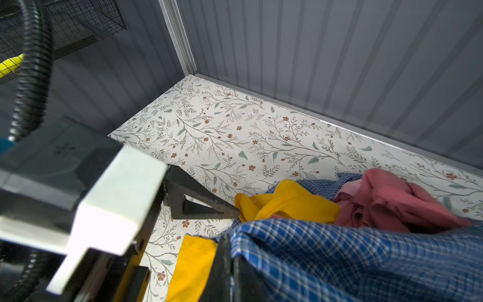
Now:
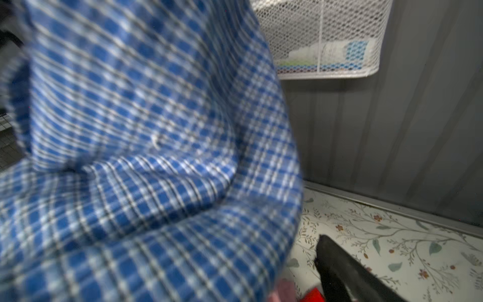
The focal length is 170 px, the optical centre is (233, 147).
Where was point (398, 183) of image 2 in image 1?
out of view
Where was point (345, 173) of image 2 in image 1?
[422, 122]
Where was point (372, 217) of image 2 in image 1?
[444, 175]
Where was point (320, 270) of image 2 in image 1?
moved
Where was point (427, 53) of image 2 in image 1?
out of view
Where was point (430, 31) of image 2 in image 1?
out of view
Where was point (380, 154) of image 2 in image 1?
out of view
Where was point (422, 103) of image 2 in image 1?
out of view
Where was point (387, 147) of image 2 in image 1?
out of view
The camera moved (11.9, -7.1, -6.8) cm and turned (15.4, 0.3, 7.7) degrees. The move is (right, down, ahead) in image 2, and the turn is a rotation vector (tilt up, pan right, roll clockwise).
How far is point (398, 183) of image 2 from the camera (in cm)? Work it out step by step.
In image 1: out of view, so can't triangulate
Depth ≈ 40.2 cm
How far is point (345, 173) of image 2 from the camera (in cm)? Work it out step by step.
In image 1: (422, 122)
Lens distortion: small
Without the rotation = (422, 122) rotated by (-15.4, -0.3, -7.7) degrees = (414, 143)
Shift in x = 414 − 345 = 69 px
Pixels from centre = 414 − 233 = 181 px
Depth = (focal length × move right − pixels from centre × move ahead) / shift = (170 × 11.9 − 181 × (-6.8)) / 69 = (2023 − (-1230.8)) / 69 = 3253.8 / 69 = 47.2 cm
